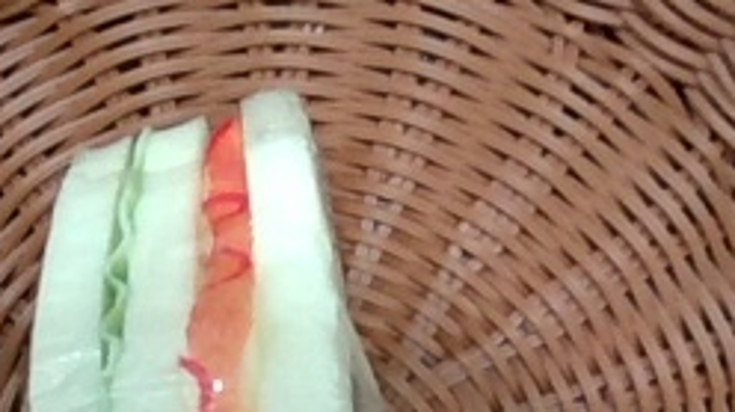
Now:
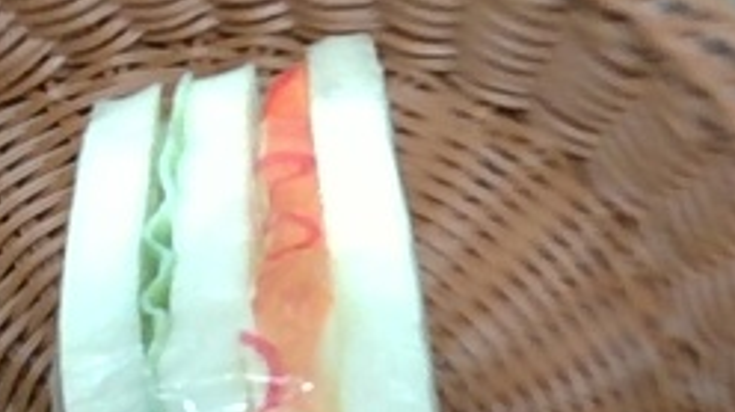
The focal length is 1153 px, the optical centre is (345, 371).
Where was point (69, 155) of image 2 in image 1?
[82, 80]
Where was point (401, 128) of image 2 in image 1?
[475, 52]
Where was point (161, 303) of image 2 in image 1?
moved
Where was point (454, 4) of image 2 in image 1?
out of view
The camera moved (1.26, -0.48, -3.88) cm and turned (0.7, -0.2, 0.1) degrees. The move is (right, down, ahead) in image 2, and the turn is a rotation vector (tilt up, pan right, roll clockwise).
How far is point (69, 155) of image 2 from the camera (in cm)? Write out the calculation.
In image 1: (82, 80)
Lens distortion: small
Without the rotation = (82, 80) rotated by (-0.7, 0.2, -0.1) degrees = (87, 96)
Shift in y = 96 − 155 = -59 px
Pixels from centre = 96 − 371 = -275 px
Depth = (focal length × move down − pixels from centre × move ahead) ÷ shift = (1153 × (-0.48) − (-275) × (-3.88)) ÷ (-59) = (-553.44 − 1067) ÷ (-59) = -1620.44 ÷ (-59) = 27.5 cm
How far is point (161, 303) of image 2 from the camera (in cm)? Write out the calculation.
In image 1: it moved, so can't triangulate
Estimated depth ≈ 14.6 cm
